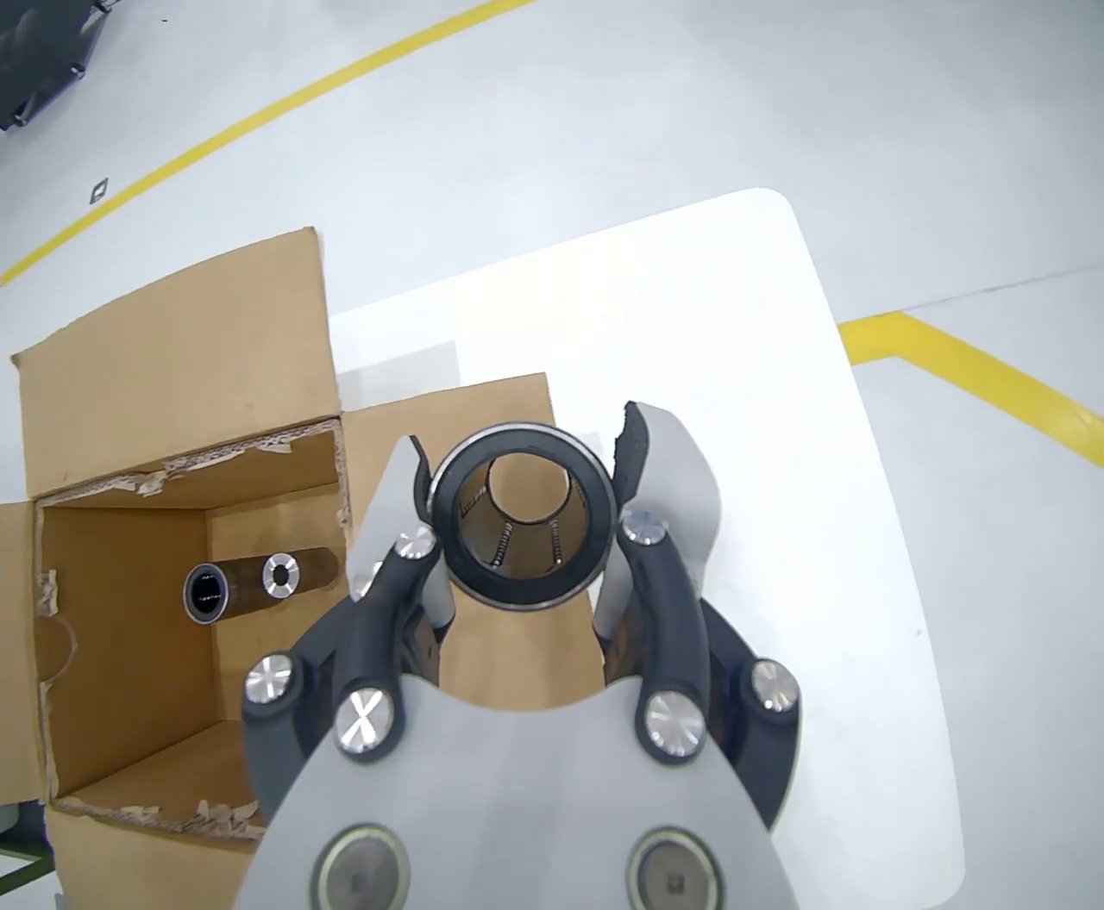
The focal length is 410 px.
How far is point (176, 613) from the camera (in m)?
0.382
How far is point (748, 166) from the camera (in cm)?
100.2
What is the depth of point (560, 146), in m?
1.168
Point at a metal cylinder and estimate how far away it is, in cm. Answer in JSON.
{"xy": [228, 589], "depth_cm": 33.3}
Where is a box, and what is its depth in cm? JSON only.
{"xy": [185, 427], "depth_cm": 25.5}
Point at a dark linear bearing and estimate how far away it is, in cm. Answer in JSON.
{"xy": [549, 444], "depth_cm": 10.6}
